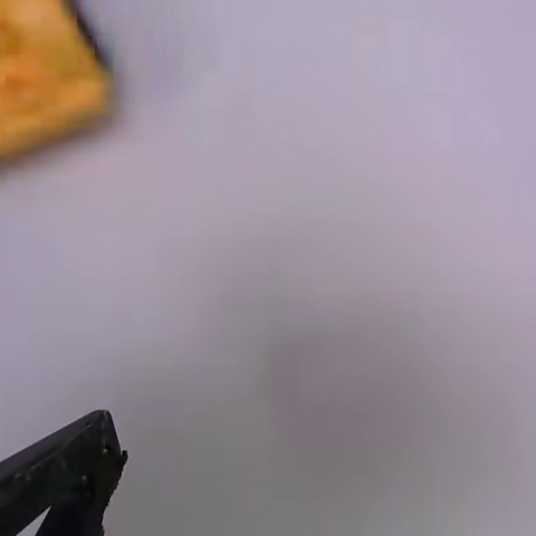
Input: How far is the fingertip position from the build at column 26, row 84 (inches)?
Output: ~4.6 in
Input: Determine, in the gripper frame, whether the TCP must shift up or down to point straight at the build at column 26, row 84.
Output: up
